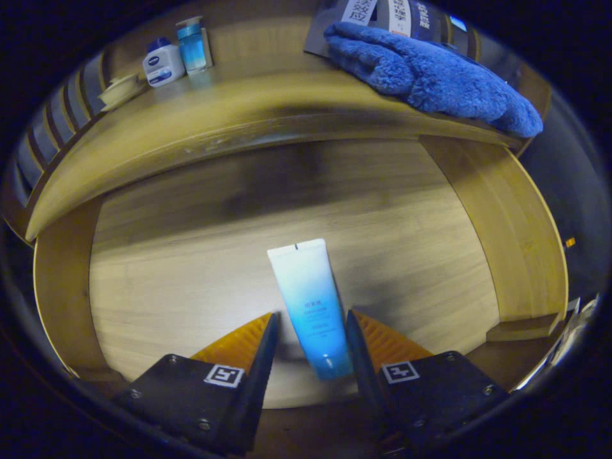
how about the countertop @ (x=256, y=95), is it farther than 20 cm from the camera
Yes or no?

no

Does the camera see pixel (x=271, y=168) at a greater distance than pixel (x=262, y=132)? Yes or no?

yes

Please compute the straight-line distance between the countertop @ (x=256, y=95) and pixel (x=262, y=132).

4 cm

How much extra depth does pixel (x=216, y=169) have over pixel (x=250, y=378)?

17 cm

